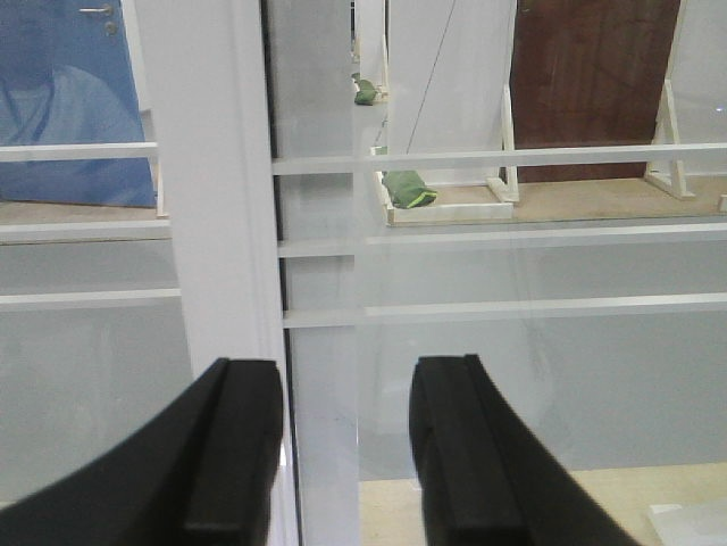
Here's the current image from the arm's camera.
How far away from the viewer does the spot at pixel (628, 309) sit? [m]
about 0.45 m

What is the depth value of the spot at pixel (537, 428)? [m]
about 0.51 m

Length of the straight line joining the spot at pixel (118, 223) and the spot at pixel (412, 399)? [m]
about 0.37 m

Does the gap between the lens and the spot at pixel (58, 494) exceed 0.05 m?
yes

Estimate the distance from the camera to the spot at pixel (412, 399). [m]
about 0.12 m

